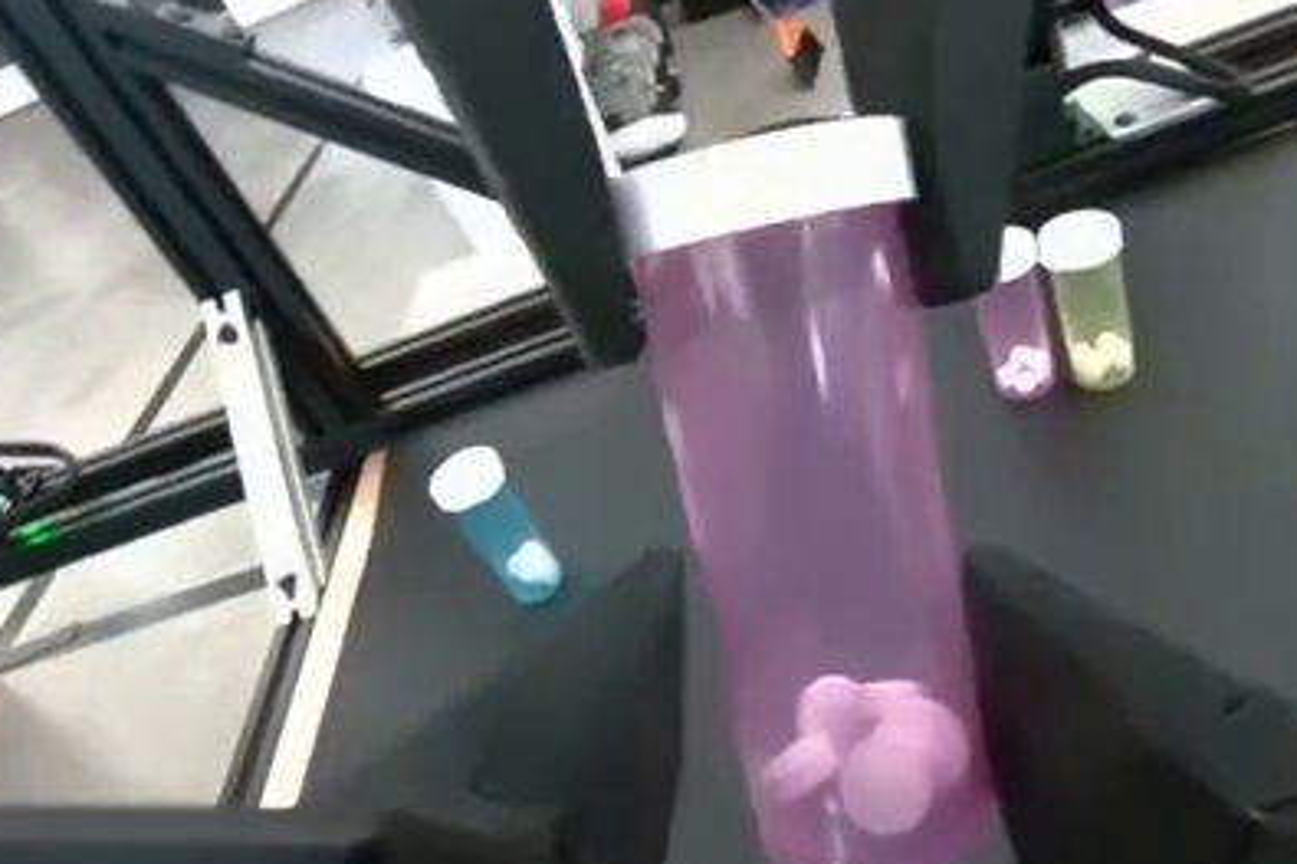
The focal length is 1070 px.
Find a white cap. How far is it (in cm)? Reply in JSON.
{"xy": [1081, 238], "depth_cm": 35.7}
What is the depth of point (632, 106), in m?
2.660
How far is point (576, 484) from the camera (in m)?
0.455
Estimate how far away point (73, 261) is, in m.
4.104
